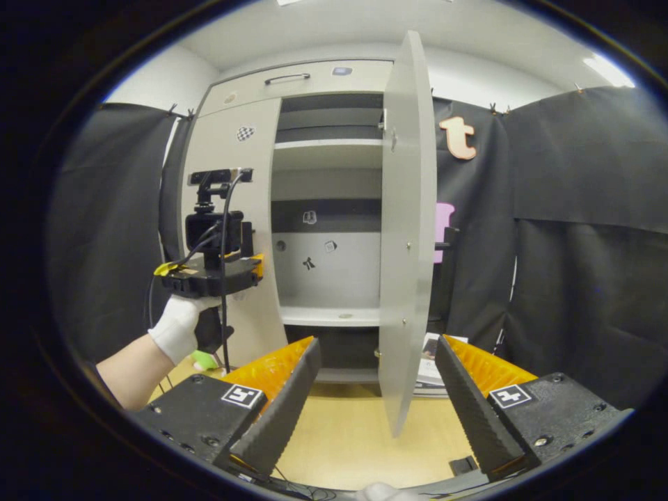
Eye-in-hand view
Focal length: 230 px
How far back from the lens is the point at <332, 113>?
About 52.9 cm
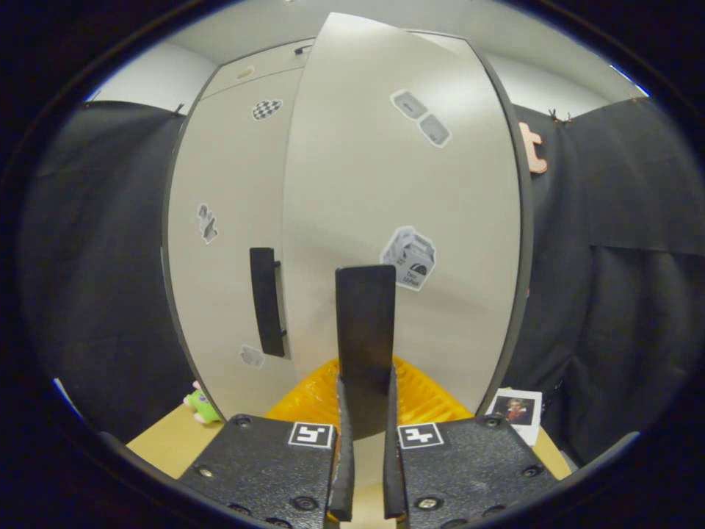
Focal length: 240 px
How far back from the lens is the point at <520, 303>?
About 22.4 cm
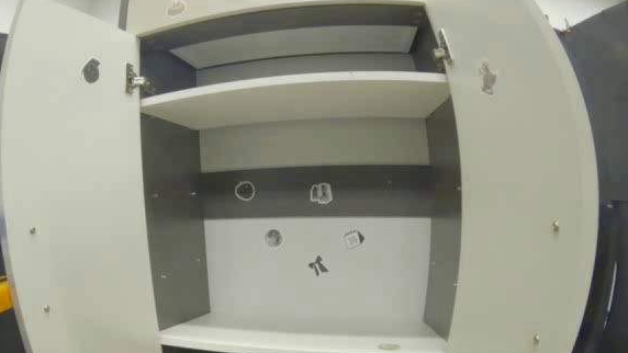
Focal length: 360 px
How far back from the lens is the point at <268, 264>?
About 78.6 cm
